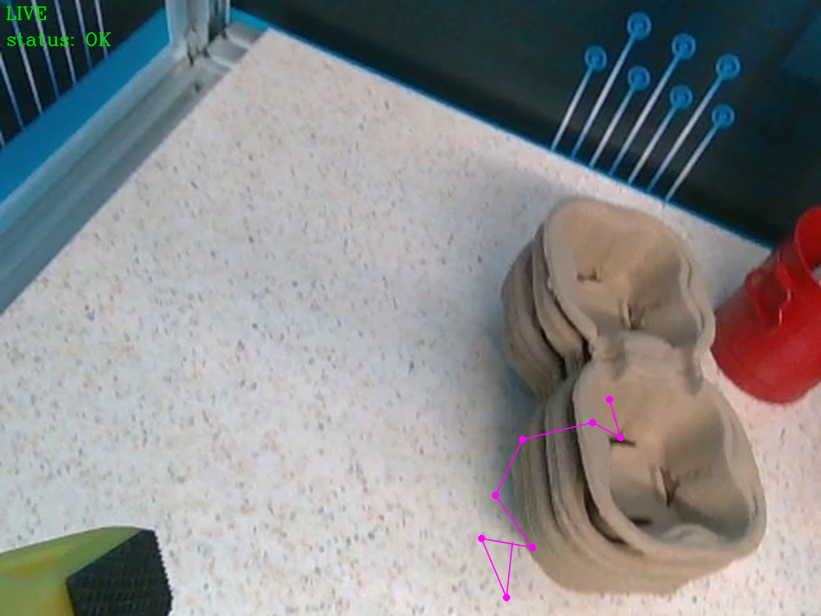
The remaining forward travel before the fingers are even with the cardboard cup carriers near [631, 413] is two hundred sixty millimetres.
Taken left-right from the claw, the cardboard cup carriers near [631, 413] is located sixty-one millimetres right.
